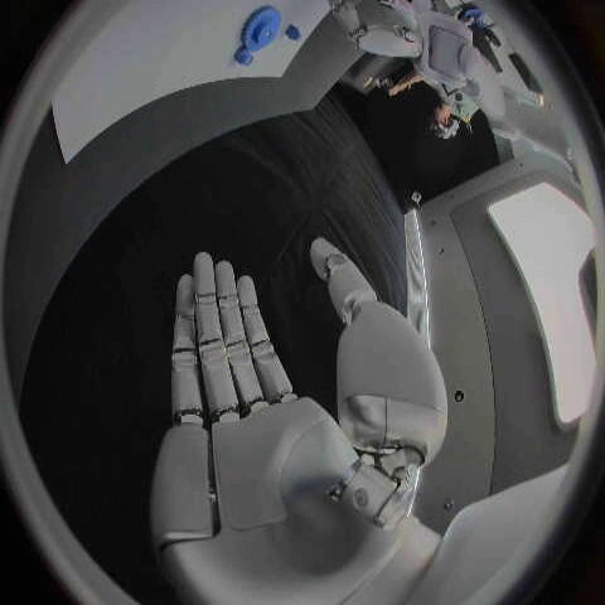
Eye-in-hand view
Operator: So how far away from us is pixel [165, 155] in this picture?
Options: 9.5 centimetres | 18.5 centimetres
Robot: 18.5 centimetres
Operator: please estimate depth for pixel [195, 143]
Options: 39.3 centimetres | 23.0 centimetres
Robot: 23.0 centimetres
Operator: i need the depth for pixel [226, 125]
Options: 26.2 centimetres | 7.1 centimetres | 17.0 centimetres | 11.0 centimetres
Robot: 26.2 centimetres
